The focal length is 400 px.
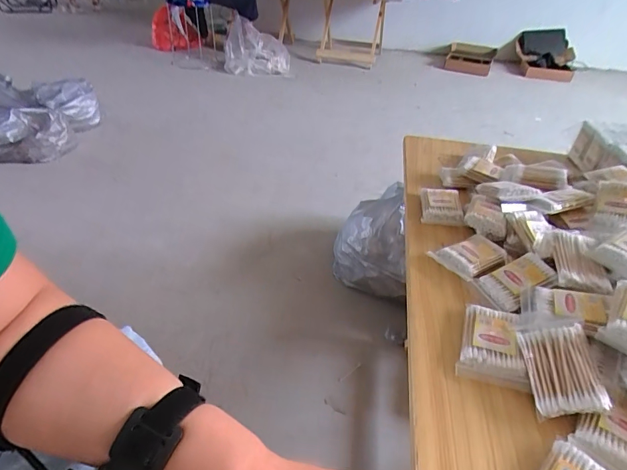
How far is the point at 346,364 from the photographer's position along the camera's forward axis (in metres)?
1.022

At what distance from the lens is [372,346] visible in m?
1.052

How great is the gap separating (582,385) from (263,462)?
0.896 ft

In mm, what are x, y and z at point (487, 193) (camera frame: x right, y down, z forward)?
(258, -62, 587)

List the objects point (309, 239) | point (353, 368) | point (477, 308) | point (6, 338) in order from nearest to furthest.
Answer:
point (6, 338) < point (477, 308) < point (353, 368) < point (309, 239)

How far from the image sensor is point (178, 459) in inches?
9.63

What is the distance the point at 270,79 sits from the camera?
2714 millimetres

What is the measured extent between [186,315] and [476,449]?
1.005m

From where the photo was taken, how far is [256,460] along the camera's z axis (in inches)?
10.09

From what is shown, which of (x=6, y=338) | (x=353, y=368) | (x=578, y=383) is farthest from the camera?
(x=353, y=368)

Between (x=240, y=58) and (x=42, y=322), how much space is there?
8.565ft

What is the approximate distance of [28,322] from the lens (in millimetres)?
273

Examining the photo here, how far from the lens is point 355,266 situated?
1.169m

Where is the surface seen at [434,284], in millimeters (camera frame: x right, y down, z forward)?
(145, 60, 477)

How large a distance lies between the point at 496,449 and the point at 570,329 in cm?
13.5

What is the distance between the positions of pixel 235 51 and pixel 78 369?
2.769 m

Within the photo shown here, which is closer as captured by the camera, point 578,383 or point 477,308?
point 578,383

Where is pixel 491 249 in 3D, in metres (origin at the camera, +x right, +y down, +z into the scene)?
(0.231, 0.019, 0.512)

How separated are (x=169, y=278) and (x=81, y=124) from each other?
111.8 centimetres

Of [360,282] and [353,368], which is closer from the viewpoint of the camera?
[353,368]

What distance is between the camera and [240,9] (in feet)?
7.791

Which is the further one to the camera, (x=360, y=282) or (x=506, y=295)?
(x=360, y=282)

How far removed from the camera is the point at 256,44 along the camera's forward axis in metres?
2.601
